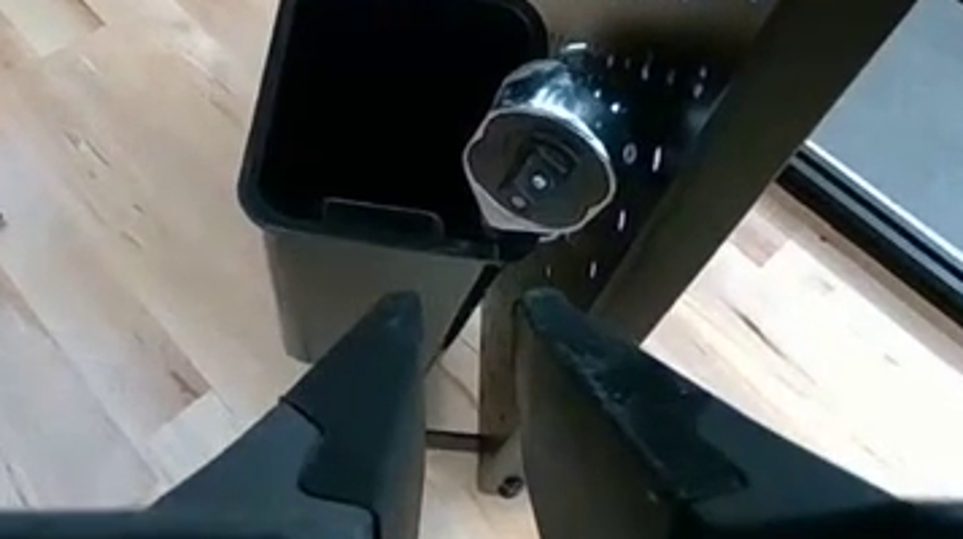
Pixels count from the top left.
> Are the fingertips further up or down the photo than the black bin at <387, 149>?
down
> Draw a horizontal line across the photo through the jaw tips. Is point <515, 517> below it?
yes
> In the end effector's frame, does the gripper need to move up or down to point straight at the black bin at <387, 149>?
down
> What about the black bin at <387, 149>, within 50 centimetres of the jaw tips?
yes
